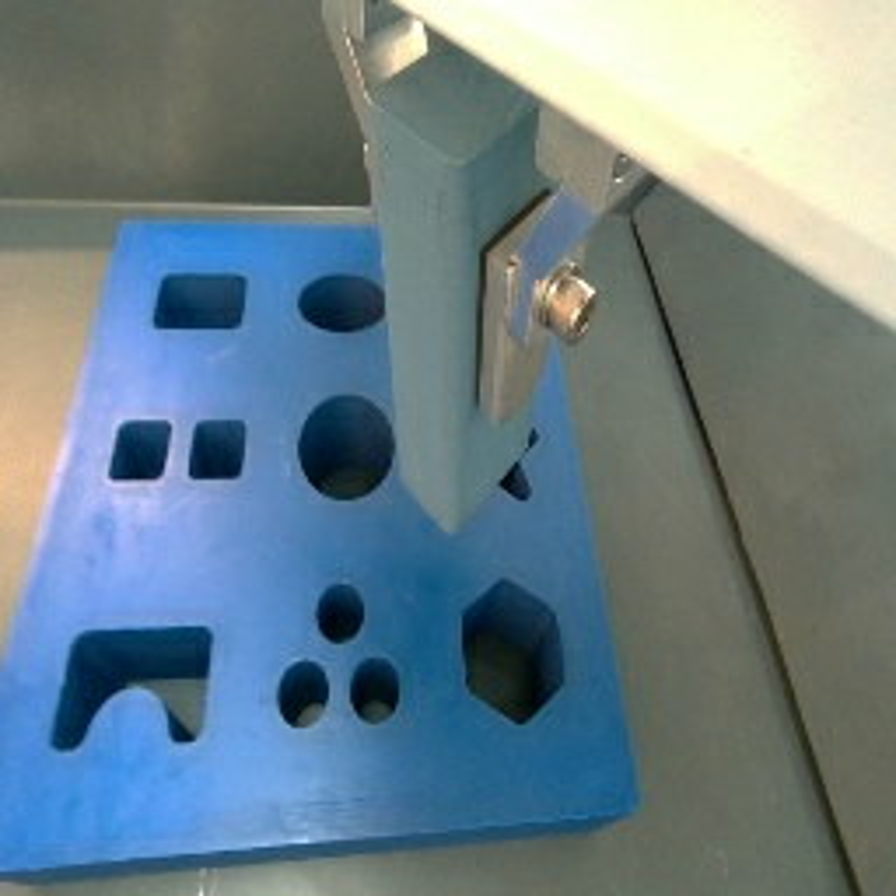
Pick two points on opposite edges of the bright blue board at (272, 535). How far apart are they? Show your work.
Actual span: about 22.7 cm
Opposite edges: (33, 557), (587, 508)
Span in pixels = sqrt((587 - 33)^2 + (557 - 508)^2) = 556 px
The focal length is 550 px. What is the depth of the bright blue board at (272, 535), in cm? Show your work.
Depth = focal length * actual span / span in pixels = 550 * 22.7 / 556 = 22.5 cm
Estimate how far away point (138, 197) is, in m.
0.36
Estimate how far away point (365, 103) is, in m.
0.12
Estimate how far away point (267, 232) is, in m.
0.30
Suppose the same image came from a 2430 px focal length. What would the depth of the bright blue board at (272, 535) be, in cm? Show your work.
Depth = focal length * actual span / span in pixels = 2430 * 22.7 / 556 = 99.2 cm
